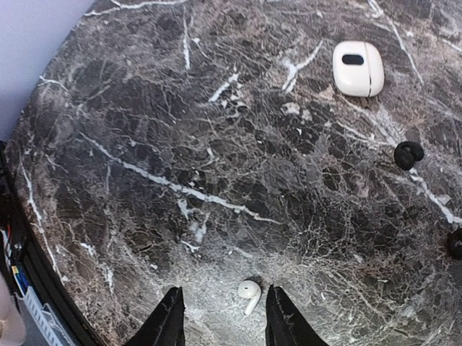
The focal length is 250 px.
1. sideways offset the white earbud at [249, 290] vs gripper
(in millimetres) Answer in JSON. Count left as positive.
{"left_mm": -19}
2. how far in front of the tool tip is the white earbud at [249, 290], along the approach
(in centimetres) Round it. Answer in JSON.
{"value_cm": 6}
